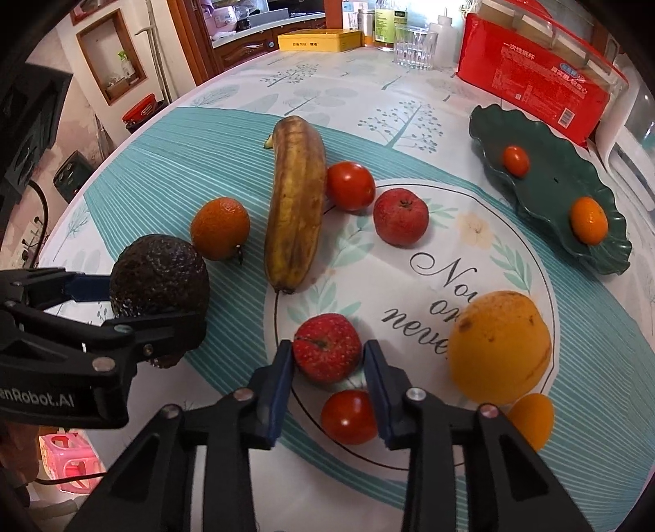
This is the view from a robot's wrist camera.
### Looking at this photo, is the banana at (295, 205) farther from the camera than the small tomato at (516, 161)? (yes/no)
no

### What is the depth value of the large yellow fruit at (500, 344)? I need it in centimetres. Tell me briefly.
8 cm.

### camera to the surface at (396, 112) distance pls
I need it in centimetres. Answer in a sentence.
It's roughly 23 cm from the lens.

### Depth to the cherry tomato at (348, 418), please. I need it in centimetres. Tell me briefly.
Approximately 10 cm.

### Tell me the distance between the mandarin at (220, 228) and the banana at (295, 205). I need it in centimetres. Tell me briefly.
approx 5 cm

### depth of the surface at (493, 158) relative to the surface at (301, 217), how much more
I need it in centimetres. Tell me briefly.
4 cm.

